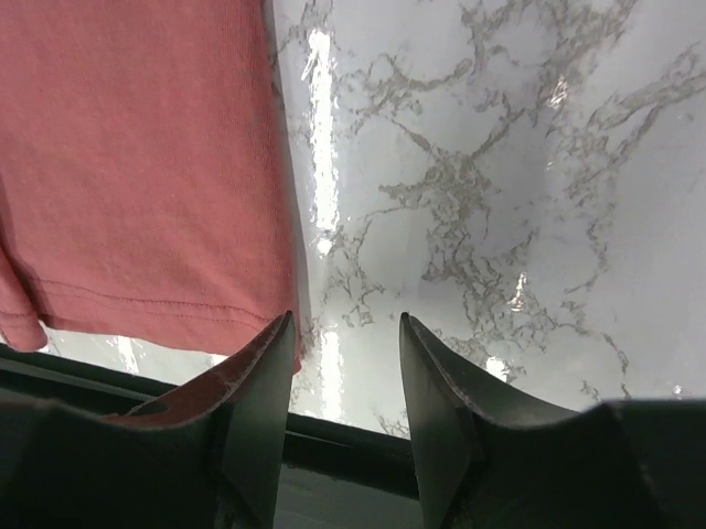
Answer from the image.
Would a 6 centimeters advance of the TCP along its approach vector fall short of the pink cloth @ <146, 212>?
nope
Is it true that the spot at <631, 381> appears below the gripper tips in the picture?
yep
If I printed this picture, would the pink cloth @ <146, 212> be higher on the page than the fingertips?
yep
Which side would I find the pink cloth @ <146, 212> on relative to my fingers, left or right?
left
